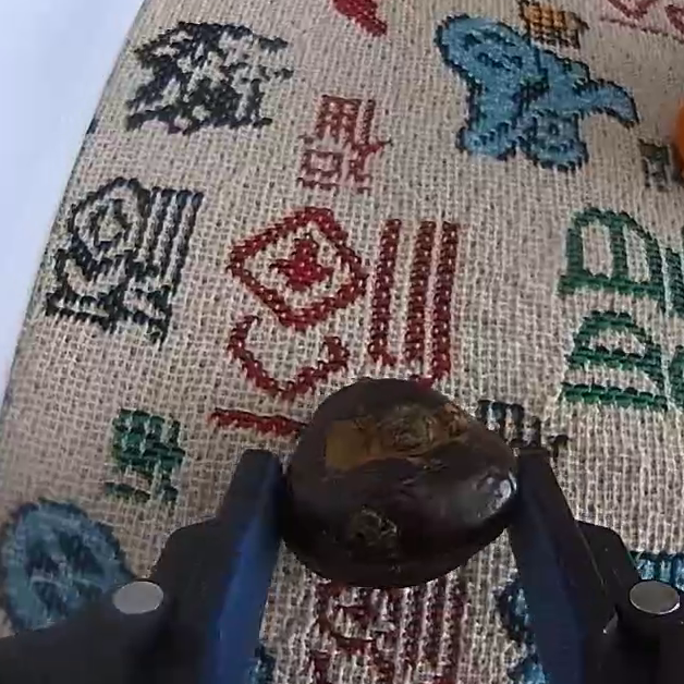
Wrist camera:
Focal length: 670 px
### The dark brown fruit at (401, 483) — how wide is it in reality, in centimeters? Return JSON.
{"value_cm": 3.7}

